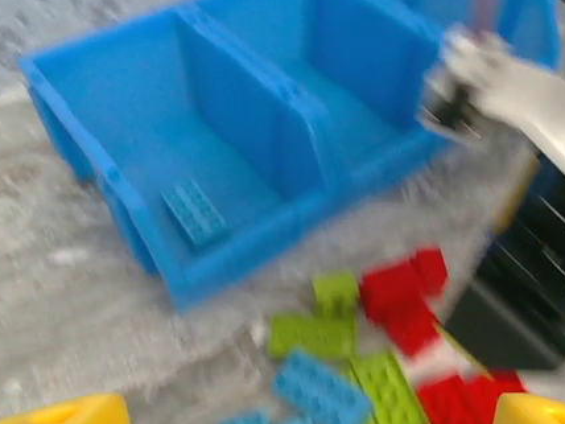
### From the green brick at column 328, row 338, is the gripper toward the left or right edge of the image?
left

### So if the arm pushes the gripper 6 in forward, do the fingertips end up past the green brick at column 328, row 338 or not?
no

